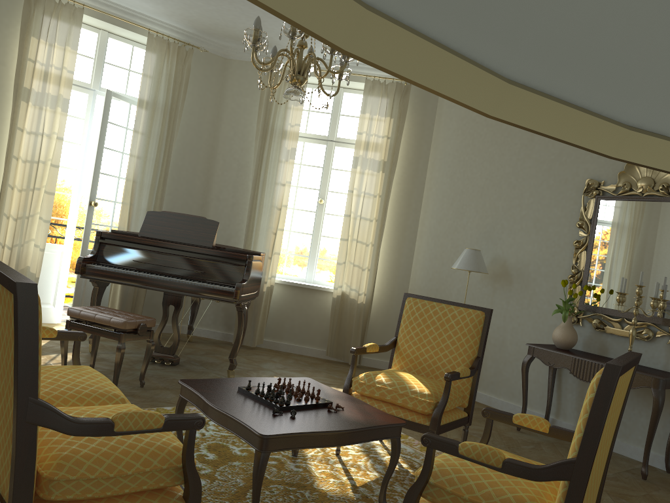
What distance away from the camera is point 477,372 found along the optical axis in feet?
12.5

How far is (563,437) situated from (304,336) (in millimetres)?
4833

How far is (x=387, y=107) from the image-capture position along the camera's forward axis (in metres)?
6.88

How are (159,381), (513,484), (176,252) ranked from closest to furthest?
(513,484), (159,381), (176,252)

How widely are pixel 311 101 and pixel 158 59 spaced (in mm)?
1935

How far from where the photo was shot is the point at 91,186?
642 cm

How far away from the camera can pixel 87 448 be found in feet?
5.98

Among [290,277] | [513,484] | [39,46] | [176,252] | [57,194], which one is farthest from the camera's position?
[290,277]

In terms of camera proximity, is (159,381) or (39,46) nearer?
(159,381)

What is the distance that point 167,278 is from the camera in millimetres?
5095

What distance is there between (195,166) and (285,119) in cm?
126

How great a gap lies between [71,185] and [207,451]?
432 cm

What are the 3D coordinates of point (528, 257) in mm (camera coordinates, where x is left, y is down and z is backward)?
(-1934, 62, -5783)

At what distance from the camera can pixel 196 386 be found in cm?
304

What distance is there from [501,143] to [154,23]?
4126 mm

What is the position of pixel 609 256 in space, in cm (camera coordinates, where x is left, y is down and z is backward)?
(-242, 4, -511)

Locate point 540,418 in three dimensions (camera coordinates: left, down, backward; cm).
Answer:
(-90, 73, -254)

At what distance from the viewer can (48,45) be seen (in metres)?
5.86

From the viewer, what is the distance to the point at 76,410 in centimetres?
211

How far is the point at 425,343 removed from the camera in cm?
401

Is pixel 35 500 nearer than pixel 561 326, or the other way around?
pixel 35 500

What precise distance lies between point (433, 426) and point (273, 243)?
3.92m
